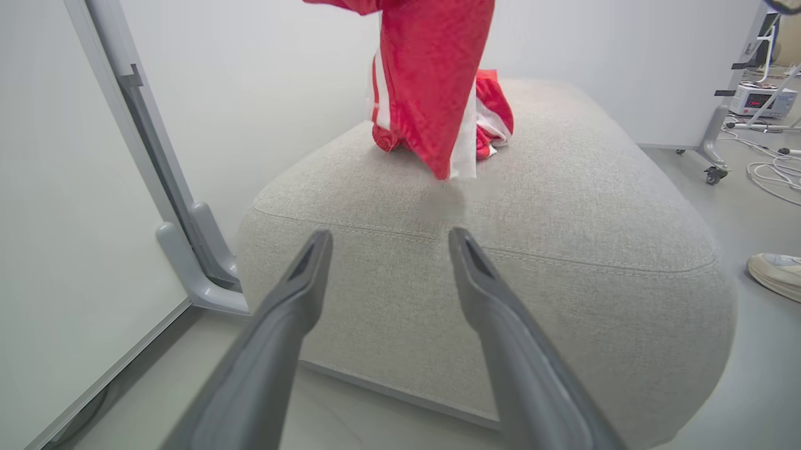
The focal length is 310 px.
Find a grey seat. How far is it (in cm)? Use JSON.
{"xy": [562, 207], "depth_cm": 29.0}
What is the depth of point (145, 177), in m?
0.51
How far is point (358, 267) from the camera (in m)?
0.32
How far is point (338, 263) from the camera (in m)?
0.33
